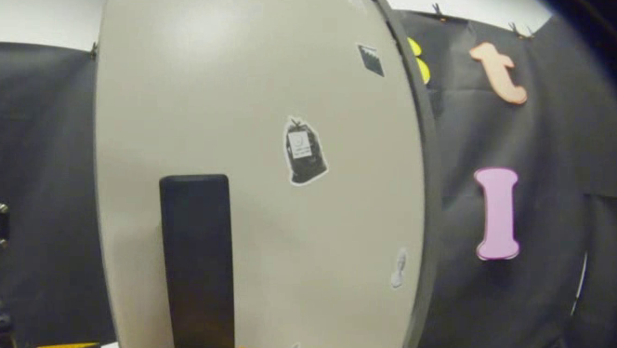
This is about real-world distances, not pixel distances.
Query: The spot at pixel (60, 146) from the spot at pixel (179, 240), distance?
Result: about 55.3 centimetres
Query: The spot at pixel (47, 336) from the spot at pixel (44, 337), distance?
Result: about 1.1 centimetres
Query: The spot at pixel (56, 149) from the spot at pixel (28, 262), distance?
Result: about 26.2 centimetres
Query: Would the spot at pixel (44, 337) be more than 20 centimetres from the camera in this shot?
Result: yes
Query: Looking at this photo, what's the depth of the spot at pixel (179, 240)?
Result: about 9.5 centimetres
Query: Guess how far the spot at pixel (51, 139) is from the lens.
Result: about 41.9 centimetres
